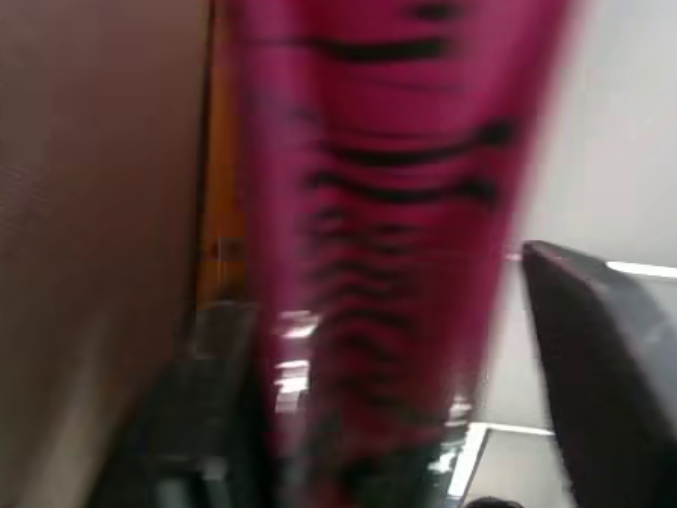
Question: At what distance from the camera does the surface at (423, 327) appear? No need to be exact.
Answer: 8cm.

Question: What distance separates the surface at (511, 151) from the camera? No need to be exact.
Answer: The depth is 7cm.

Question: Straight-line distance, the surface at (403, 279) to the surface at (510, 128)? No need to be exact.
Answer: Around 2cm.

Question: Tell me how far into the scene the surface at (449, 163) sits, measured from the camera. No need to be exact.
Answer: 7cm, roughly.

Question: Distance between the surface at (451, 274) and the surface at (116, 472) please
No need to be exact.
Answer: ~4cm

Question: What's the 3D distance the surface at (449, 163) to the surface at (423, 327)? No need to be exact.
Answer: It comes to 2cm.

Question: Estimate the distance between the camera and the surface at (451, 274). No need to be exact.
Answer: It's about 8cm away.

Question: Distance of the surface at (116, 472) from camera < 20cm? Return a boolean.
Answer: True

